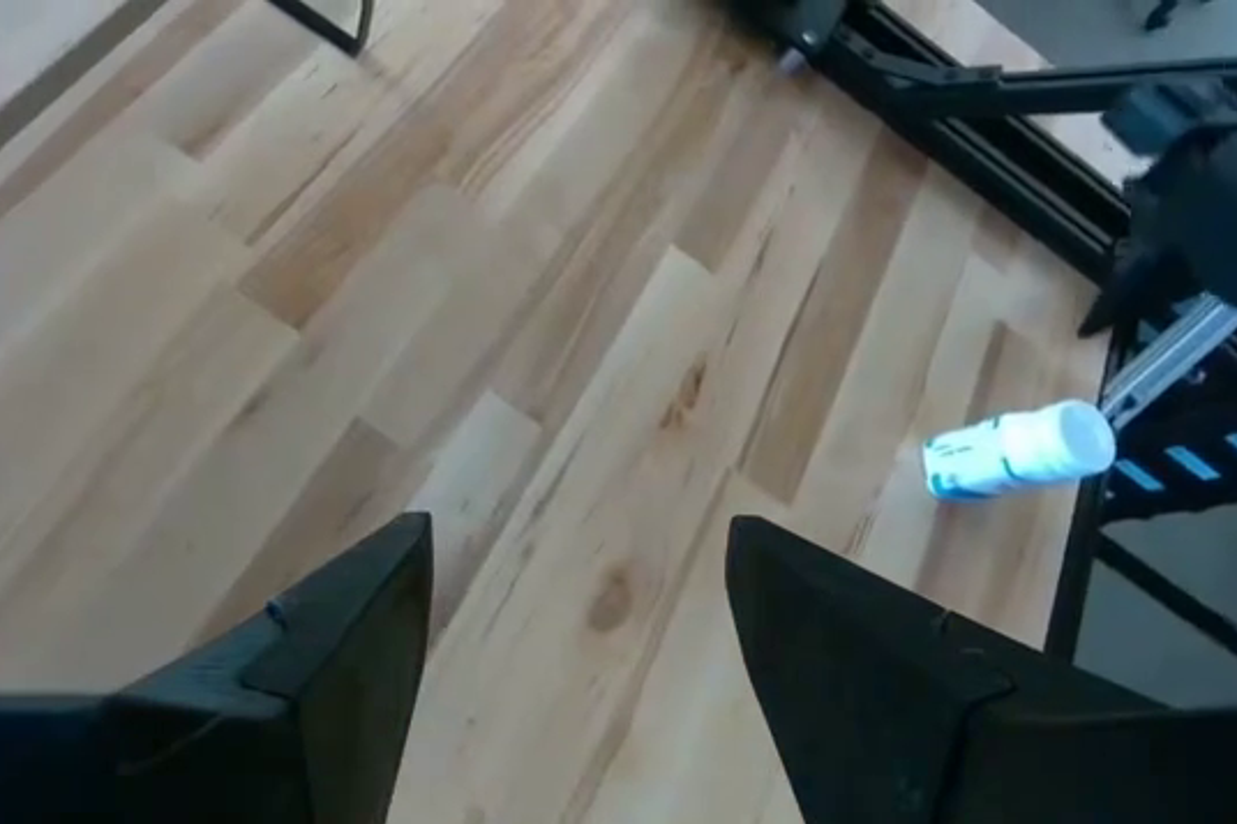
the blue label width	4 centimeters
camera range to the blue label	39 centimeters
